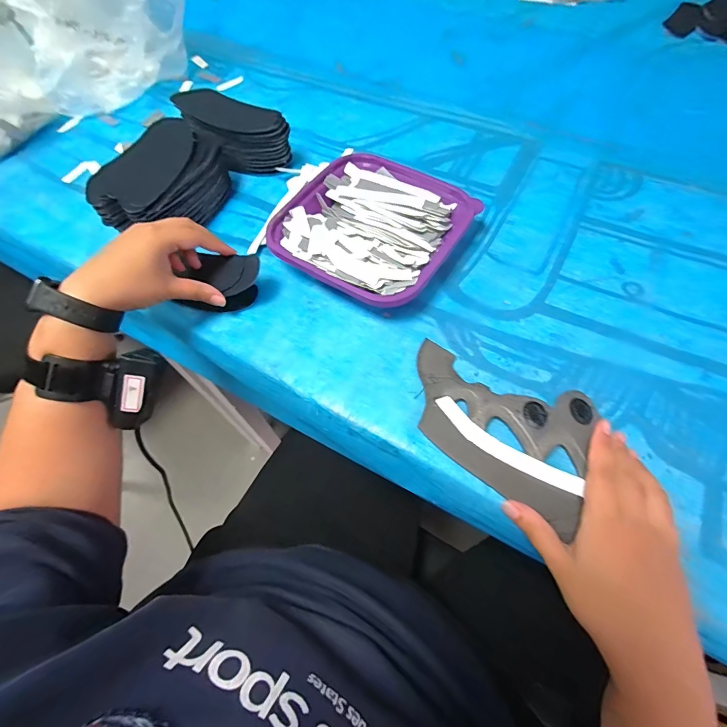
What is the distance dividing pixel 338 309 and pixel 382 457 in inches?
6.25

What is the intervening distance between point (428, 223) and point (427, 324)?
0.120m

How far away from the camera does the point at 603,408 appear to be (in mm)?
350

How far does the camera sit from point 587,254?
0.446 metres

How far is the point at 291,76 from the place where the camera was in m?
0.687

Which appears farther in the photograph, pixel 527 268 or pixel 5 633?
pixel 527 268

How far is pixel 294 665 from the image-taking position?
0.848ft

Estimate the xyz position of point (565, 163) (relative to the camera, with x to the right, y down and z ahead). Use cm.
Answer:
(27.0, -26.7, 52.5)

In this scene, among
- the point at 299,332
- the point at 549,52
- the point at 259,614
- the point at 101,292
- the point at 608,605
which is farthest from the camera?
the point at 549,52

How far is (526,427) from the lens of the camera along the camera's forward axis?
1.103ft

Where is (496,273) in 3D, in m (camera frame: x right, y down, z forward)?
(0.147, -0.100, 0.435)

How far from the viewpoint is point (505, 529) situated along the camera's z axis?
311 mm

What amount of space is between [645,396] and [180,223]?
1.502 ft

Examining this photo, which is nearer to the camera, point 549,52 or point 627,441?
point 627,441

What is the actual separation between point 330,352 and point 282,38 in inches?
29.80

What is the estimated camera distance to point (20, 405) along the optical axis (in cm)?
31.3

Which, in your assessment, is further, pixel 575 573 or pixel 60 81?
pixel 60 81

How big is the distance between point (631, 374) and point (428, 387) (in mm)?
190

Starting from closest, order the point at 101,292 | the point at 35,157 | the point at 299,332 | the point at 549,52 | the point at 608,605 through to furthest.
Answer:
the point at 608,605 → the point at 101,292 → the point at 299,332 → the point at 35,157 → the point at 549,52

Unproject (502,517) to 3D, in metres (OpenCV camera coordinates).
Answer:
(0.110, 0.121, 0.310)

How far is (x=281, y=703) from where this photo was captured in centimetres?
23.1

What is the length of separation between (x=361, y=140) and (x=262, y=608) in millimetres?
593

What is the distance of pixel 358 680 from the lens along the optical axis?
0.935ft
